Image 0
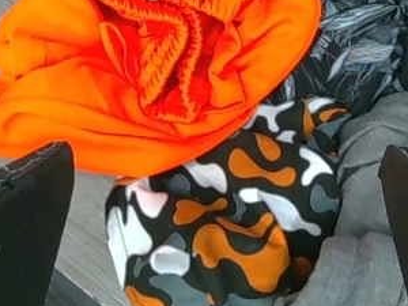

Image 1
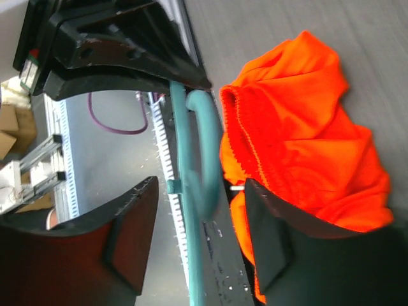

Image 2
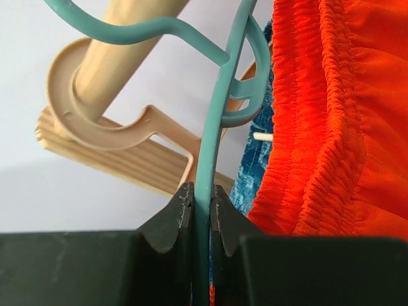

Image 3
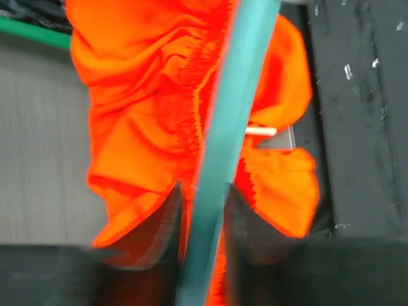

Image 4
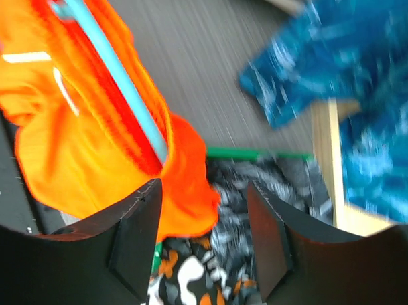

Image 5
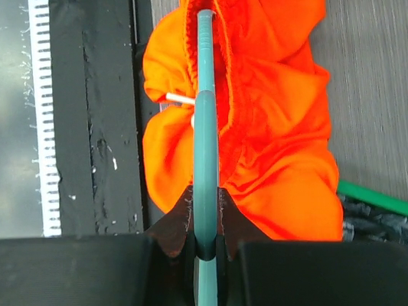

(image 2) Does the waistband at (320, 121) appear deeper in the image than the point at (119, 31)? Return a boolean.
true
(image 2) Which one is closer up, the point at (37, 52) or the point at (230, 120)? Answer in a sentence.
I'd say the point at (230, 120).
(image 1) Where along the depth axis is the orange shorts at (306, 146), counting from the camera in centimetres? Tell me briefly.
Roughly 32.1cm from the viewpoint.
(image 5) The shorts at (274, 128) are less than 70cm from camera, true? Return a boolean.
true
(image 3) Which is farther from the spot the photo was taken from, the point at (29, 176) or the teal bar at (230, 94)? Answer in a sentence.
My answer is the point at (29, 176).
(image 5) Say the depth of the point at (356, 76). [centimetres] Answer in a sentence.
The camera is 34.4cm from the point at (356, 76).
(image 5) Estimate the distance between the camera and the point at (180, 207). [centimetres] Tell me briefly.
Estimated at 11.3cm.
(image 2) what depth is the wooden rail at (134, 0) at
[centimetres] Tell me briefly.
12.5cm or so.
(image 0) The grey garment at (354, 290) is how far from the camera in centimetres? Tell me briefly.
Looks like 27.1cm.
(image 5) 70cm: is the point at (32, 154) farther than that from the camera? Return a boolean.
false
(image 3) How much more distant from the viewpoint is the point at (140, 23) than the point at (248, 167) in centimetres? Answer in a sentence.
It's 3.8cm deeper.
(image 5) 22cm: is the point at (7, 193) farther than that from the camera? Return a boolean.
true
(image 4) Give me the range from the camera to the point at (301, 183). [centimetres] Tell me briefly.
33.0cm or so.
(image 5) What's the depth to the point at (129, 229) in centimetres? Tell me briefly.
36.8cm from the camera.
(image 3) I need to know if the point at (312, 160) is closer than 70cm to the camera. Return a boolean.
true
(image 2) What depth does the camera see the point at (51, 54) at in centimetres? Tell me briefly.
Looks like 40.4cm.
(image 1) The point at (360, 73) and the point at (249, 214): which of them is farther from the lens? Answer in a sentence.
The point at (360, 73) is further.
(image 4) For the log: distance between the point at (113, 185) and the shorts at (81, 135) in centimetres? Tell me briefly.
About 8.4cm.
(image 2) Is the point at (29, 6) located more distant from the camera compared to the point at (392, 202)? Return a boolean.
true
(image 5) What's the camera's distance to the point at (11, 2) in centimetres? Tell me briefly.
Close to 38.2cm.
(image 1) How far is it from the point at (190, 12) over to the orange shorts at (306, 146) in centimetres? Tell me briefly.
Roughly 36.1cm in a straight line.
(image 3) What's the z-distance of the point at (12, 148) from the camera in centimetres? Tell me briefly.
Maybe 35.8cm.
